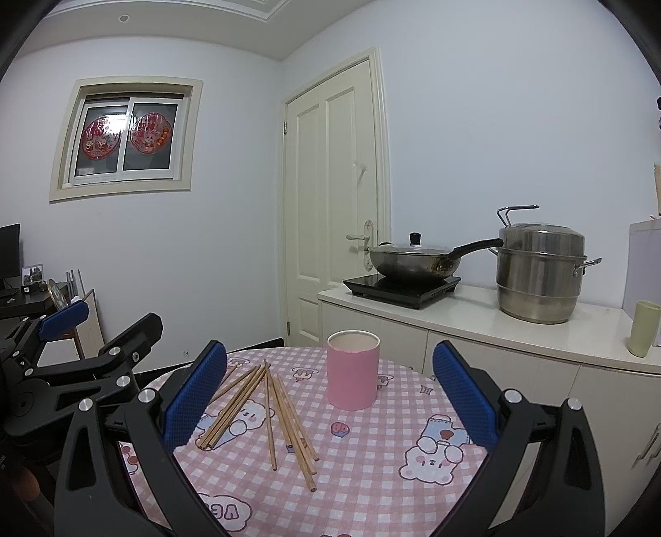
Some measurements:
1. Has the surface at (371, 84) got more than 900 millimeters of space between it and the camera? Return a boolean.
true
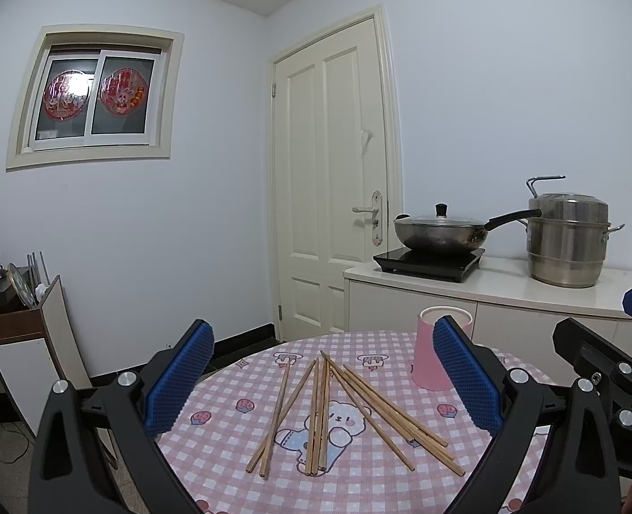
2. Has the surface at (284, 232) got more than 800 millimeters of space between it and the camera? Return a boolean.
true
